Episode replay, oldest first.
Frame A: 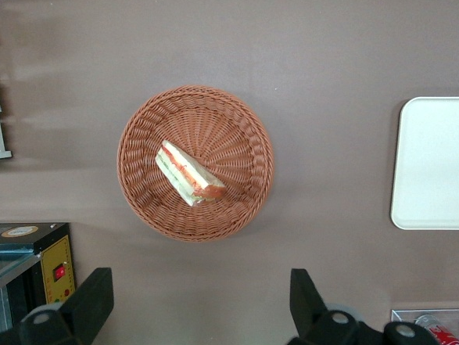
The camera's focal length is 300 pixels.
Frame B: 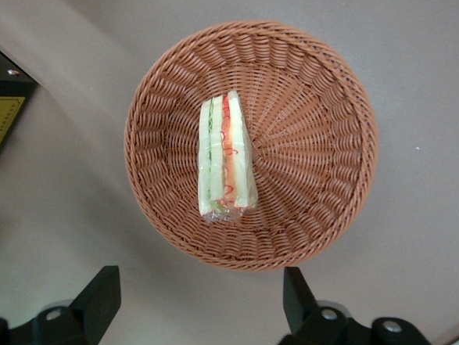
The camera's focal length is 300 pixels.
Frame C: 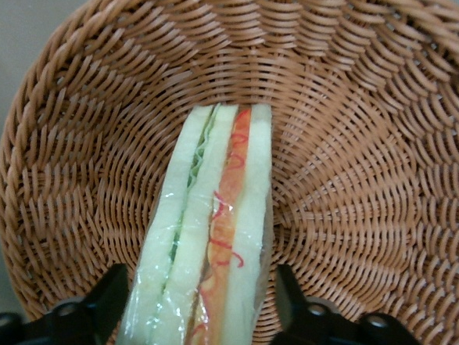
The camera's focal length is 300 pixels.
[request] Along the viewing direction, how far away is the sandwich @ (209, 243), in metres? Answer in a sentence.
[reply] The sandwich @ (209, 243) is at a depth of 0.130 m.
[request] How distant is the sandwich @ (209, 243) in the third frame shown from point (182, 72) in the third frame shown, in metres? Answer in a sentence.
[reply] Point (182, 72) in the third frame shown and the sandwich @ (209, 243) in the third frame shown sit about 0.111 m from each other.
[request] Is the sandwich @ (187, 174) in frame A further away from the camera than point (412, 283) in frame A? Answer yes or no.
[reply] no
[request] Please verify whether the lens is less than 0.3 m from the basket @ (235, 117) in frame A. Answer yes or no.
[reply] no
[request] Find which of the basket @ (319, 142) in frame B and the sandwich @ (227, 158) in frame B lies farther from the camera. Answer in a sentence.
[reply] Measured from the camera, the farther of the basket @ (319, 142) in frame B and the sandwich @ (227, 158) in frame B is the basket.
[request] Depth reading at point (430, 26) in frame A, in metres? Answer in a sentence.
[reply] From the lens, point (430, 26) in frame A is about 0.569 m away.
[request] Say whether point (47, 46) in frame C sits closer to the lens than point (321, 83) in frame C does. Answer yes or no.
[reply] yes
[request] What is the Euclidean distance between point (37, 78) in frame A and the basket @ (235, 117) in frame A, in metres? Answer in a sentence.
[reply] The segment joining point (37, 78) in frame A and the basket @ (235, 117) in frame A has a length of 0.400 m.
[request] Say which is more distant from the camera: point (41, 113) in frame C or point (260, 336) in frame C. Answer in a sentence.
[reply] Between point (41, 113) in frame C and point (260, 336) in frame C, the greater distance from the camera belongs to point (260, 336) in frame C.
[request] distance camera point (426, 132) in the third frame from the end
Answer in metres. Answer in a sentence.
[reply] The camera sees point (426, 132) in the third frame from the end at a depth of 0.596 m.
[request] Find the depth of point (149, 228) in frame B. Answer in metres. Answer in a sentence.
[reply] The distance between the camera and point (149, 228) in frame B comes out to 0.452 m.
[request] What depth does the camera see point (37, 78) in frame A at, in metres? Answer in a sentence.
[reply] Seen from the camera, point (37, 78) in frame A lies at a depth of 0.595 m.
